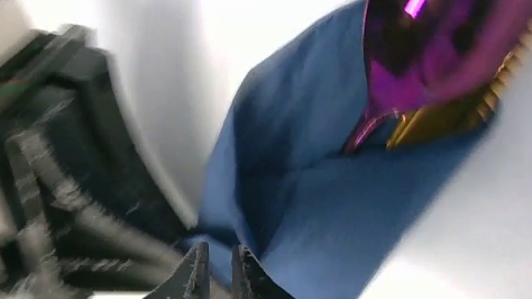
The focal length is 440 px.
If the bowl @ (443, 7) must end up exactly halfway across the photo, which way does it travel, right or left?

Left.

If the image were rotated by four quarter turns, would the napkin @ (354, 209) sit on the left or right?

Right.

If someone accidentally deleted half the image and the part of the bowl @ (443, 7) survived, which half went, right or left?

Left.

